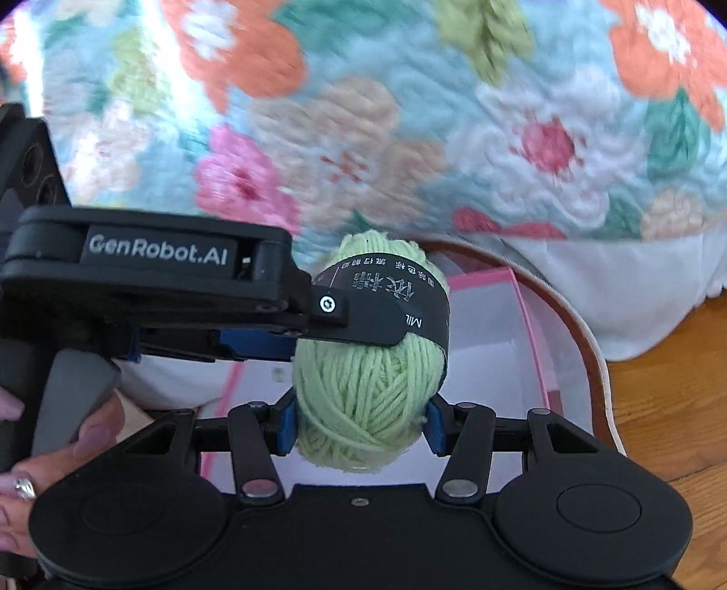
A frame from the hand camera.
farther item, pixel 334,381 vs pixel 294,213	pixel 294,213
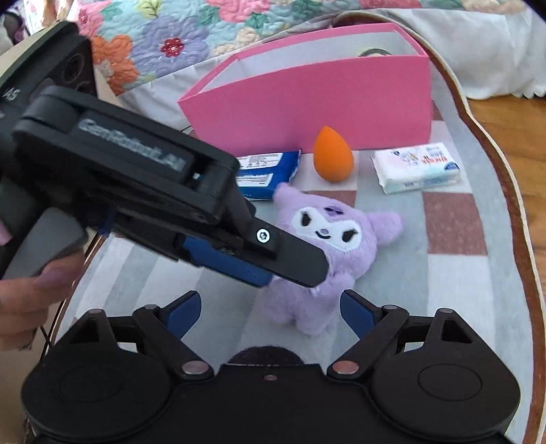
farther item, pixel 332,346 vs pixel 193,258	pixel 332,346
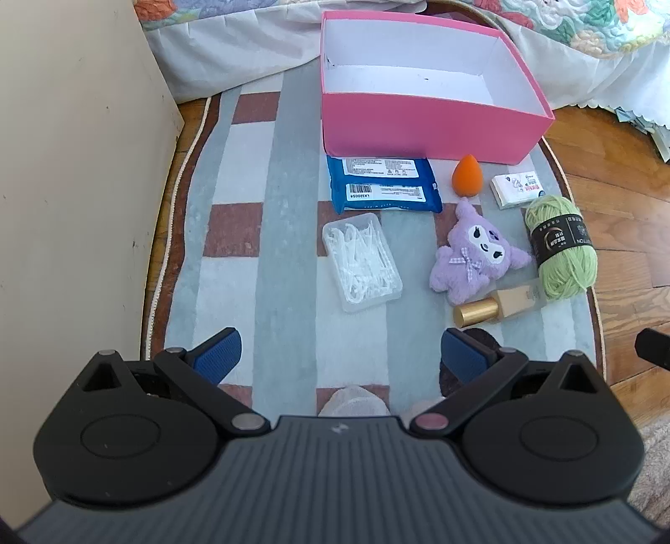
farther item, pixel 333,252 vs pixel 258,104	pixel 258,104
